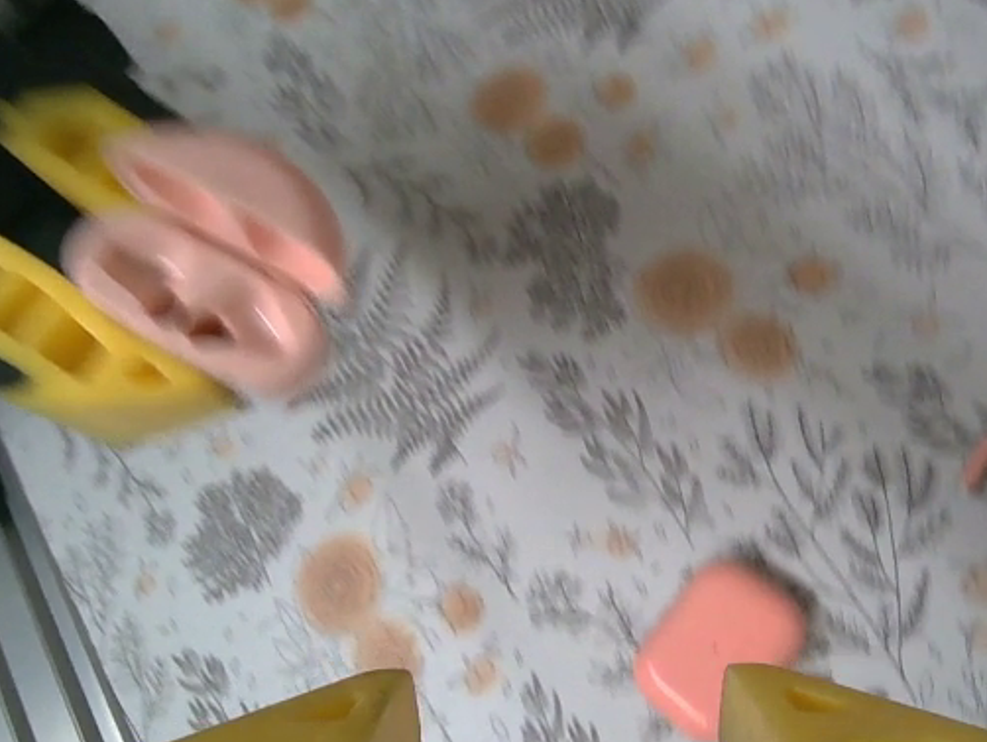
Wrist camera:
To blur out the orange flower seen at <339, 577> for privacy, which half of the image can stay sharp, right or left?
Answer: Right.
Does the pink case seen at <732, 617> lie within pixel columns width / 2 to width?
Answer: Yes.
